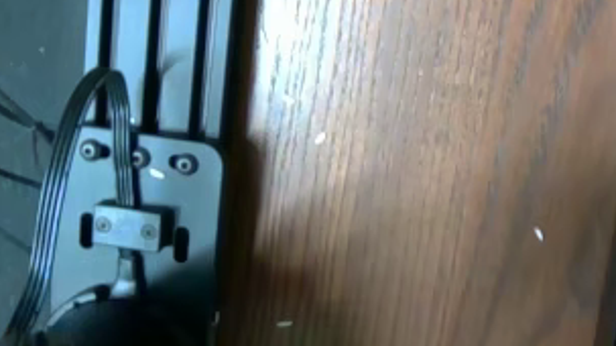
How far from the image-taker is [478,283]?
298mm

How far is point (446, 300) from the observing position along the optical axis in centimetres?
30.2

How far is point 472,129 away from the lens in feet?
0.924

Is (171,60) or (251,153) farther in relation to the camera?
(251,153)

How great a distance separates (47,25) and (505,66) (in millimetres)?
199

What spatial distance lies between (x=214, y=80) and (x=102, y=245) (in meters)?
0.083

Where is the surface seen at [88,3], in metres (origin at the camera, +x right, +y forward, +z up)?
(-0.086, 0.273, 0.068)

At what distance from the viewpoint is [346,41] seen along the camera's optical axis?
11.07 inches

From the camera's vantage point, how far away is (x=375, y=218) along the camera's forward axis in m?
0.298

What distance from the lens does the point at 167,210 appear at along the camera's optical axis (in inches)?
10.97

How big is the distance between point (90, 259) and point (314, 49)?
5.05 inches

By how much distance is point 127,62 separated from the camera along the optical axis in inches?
10.89

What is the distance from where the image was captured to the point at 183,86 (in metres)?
0.277

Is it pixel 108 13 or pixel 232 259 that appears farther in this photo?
pixel 232 259

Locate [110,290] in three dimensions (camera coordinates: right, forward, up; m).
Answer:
(-0.081, 0.294, -0.049)

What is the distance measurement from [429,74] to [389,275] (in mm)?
94

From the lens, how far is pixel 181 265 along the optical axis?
0.283 m

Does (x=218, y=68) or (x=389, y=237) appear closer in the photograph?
(x=218, y=68)

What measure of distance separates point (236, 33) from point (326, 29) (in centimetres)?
3.7

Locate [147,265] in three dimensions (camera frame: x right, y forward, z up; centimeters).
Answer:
(-6.4, 28.4, -3.7)

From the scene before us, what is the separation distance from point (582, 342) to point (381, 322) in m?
0.095
